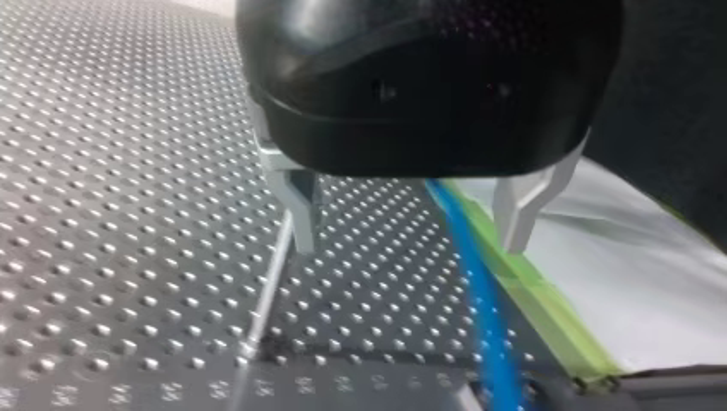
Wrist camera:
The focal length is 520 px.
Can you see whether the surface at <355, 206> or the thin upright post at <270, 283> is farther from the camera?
surface at <355, 206>
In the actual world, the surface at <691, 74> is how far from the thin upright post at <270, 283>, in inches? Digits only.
27.5
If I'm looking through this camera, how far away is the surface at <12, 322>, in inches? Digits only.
8.8
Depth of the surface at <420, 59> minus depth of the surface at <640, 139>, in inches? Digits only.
-26.7
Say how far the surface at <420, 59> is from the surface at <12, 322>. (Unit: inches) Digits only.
9.0
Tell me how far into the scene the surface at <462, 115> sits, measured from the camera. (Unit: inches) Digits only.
3.3
